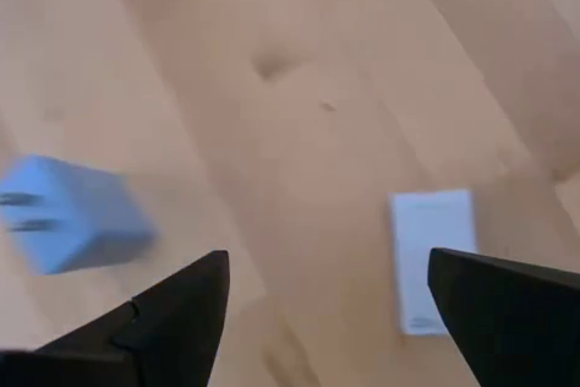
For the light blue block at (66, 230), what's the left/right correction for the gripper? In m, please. Left 0.101 metres
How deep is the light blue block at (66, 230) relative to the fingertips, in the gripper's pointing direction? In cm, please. 4.5 centimetres
